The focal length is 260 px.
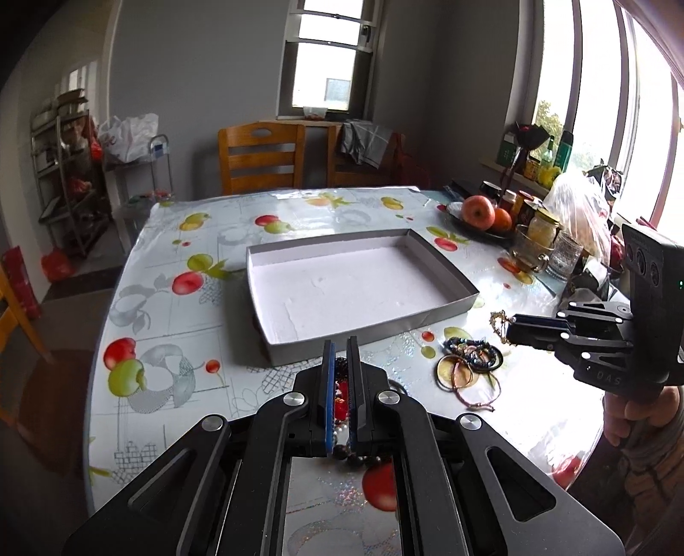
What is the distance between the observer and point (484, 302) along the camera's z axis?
39.2 cm

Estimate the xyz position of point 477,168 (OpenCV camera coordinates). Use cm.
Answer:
(68.0, -57.4, 111.2)

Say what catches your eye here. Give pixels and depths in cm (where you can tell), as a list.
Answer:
- shallow grey box (368, 329): 27.9 cm
- shelf rack (64, 171)
- table (171, 325): 28.2 cm
- plate (473, 229): 58.5 cm
- glass mug (528, 255)
- plastic bag (577, 214)

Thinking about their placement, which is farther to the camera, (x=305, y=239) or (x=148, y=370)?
(x=305, y=239)

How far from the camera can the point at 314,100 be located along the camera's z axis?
1.229 m

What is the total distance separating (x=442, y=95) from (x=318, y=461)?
1.710 m

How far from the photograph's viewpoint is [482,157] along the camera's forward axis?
1.058m

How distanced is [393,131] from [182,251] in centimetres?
124.6

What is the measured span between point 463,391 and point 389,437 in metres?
0.239

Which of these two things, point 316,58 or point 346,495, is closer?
point 346,495

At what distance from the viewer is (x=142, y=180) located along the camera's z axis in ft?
3.326

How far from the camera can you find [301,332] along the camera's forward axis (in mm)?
303

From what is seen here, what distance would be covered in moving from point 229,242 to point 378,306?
0.289 meters

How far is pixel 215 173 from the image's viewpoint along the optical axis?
1.193m

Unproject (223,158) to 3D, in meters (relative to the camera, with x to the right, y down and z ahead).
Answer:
(-0.541, -0.565, 1.019)

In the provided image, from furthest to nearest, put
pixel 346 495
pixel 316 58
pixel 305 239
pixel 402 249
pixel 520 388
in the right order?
1. pixel 316 58
2. pixel 402 249
3. pixel 305 239
4. pixel 520 388
5. pixel 346 495

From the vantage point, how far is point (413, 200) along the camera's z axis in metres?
0.727

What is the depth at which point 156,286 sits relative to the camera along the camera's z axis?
1.088 ft
